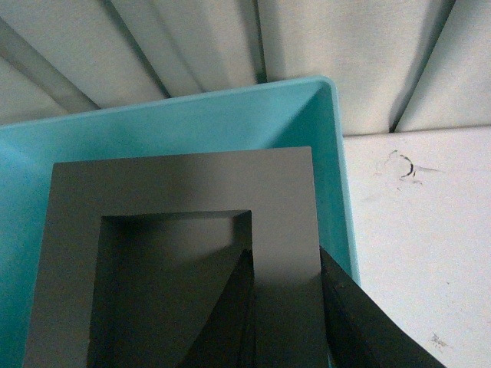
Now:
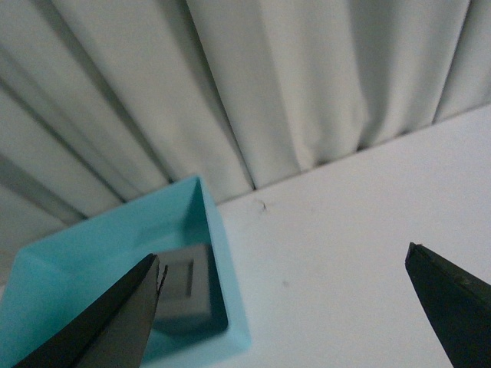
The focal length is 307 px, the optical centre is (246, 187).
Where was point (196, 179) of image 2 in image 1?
[321, 84]
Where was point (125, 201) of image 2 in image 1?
[170, 94]
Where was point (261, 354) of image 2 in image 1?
out of view
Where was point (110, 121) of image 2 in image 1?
out of view
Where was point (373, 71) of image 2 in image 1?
out of view
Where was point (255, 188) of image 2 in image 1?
[393, 131]
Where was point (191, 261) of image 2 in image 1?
hidden
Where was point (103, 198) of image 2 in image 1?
[130, 79]
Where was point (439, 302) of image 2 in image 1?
on the gripper
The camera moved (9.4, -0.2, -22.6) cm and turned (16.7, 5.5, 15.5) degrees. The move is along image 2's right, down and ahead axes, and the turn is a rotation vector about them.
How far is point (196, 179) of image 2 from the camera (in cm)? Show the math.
Match in image 1: (321, 84)
Lens distortion: small
Corrected for the turn = (321, 84) rotated by (-16.7, -5.5, -15.5) degrees = (271, 166)
Shift in x = 271 - 196 = 75 px
Pixels from centre = 271 - 246 = 25 px
Depth = (focal length * move right - pixels from centre * move ahead) / shift = (307 * 9.4 - 25 * (-22.6)) / 75 = (2885.8 - (-565)) / 75 = 3450.8 / 75 = 46.0 cm
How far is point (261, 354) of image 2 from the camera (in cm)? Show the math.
Match in image 1: out of view, so can't triangulate
Depth by eye ~ 37.7 cm
